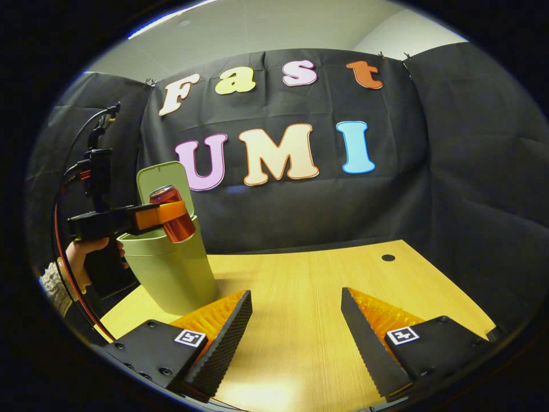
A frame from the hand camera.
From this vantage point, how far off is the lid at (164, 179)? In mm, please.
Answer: 424 millimeters
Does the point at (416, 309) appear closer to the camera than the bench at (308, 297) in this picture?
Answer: yep
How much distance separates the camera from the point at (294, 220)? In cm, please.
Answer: 86.6 centimeters
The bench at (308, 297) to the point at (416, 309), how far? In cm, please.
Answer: 31.1 centimeters
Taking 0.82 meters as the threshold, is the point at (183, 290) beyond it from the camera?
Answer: nope
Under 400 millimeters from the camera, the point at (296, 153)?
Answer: nope
